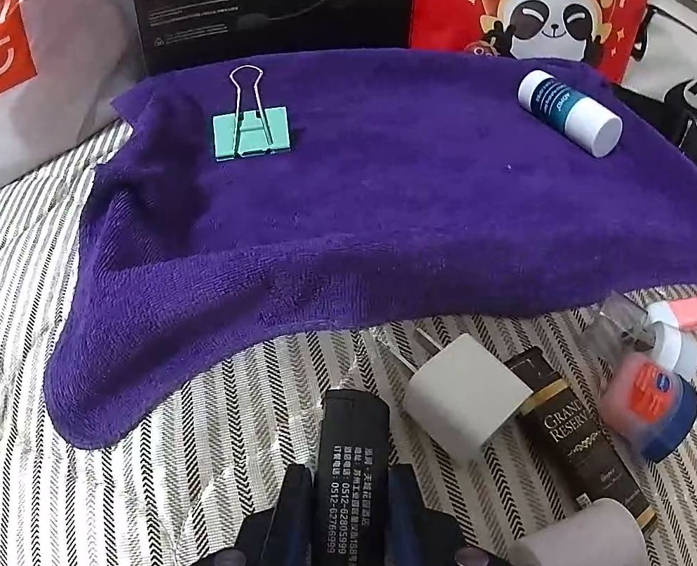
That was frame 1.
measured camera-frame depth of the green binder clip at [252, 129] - 23 cm.
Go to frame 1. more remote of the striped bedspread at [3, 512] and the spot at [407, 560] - The striped bedspread at [3, 512].
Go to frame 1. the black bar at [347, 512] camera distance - 10 cm.
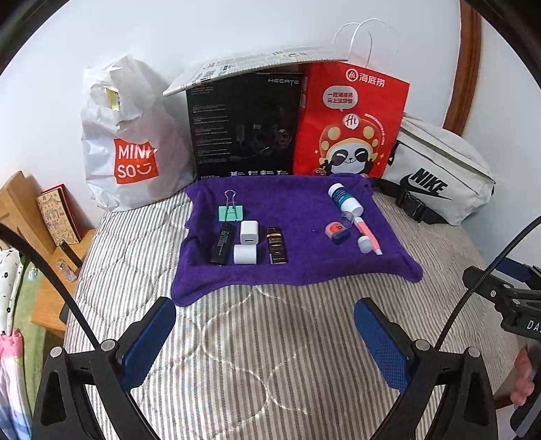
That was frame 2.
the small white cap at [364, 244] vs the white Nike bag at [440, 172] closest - The small white cap.
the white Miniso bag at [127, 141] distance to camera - 27 cm.
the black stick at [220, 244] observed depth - 32 cm.
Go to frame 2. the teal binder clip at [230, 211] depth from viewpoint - 37 cm.
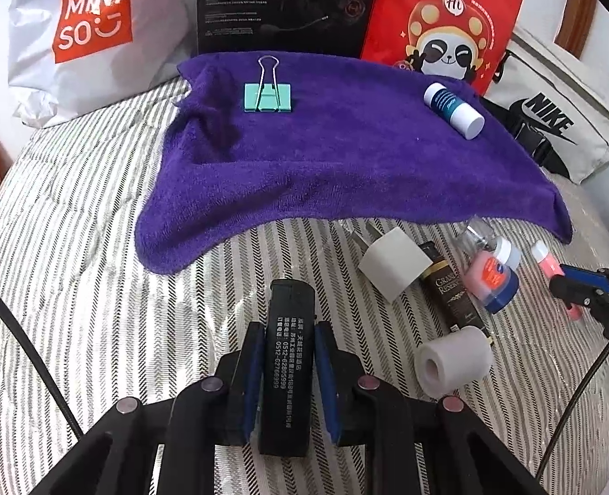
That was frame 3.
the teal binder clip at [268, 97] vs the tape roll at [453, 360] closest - The tape roll.
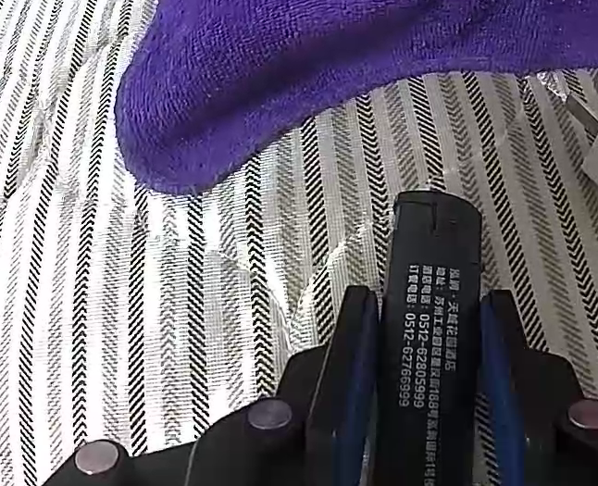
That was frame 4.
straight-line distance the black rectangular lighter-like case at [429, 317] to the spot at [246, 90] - 7 cm.
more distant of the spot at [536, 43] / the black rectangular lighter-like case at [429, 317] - The spot at [536, 43].
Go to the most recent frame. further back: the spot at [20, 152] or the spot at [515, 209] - The spot at [20, 152].
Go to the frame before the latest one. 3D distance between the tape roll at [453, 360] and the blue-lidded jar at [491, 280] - 7 cm.
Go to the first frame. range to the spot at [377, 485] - 11 cm.
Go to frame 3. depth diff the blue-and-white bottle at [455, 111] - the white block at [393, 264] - 12 cm.
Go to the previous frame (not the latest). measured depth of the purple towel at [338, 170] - 15 cm.
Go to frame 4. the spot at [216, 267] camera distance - 14 cm.
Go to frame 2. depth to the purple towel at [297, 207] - 41 cm.
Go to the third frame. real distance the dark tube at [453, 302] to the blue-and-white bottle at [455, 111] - 24 cm.
